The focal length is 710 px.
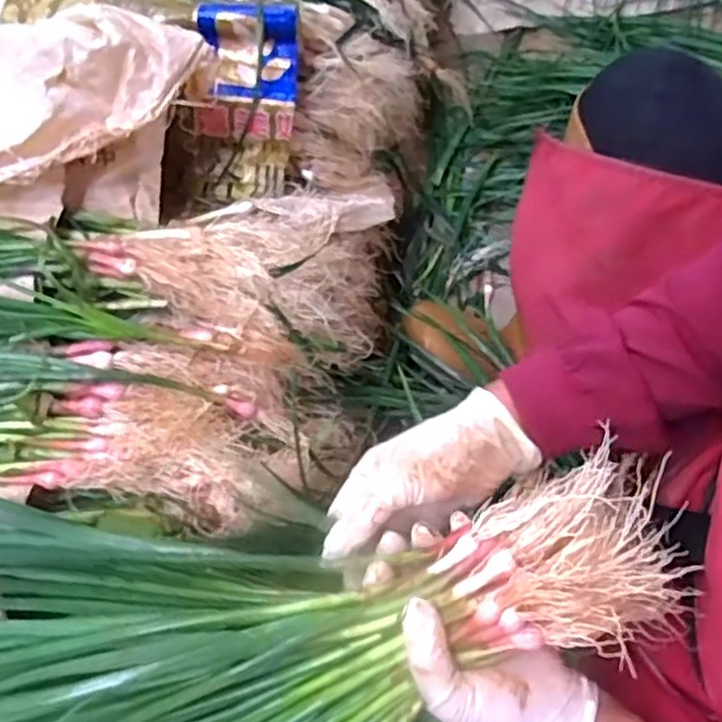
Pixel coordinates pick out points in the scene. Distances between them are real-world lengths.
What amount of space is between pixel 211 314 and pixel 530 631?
1.231 ft

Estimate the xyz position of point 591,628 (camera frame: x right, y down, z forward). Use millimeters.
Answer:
(117, 134, 347)

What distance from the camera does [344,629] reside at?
395 mm

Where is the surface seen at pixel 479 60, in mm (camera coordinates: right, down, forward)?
(198, -489, 1118)

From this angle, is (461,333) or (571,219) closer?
(571,219)

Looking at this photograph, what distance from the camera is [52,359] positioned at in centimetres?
58.7

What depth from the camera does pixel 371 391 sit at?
29.57 inches

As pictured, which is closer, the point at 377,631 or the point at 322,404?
the point at 377,631

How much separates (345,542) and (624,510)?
15.8 centimetres

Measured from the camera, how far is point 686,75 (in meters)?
0.481

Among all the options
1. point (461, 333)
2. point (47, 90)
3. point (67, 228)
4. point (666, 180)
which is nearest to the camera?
point (666, 180)

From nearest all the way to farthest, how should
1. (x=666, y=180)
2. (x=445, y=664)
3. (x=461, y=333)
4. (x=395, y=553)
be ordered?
(x=445, y=664)
(x=395, y=553)
(x=666, y=180)
(x=461, y=333)

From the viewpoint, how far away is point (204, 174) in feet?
2.443

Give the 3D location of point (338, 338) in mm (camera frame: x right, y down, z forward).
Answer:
(-17, -22, 681)

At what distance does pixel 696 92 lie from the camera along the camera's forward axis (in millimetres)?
477

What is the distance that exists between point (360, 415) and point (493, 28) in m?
0.735

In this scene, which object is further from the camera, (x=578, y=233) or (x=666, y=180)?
(x=578, y=233)

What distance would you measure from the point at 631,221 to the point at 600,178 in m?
0.038

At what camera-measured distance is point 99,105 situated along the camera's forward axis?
614 millimetres

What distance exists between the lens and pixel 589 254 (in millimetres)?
510

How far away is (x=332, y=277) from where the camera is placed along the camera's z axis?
0.712m

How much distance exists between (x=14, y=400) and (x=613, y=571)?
0.458 m

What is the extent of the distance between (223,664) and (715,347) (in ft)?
1.076
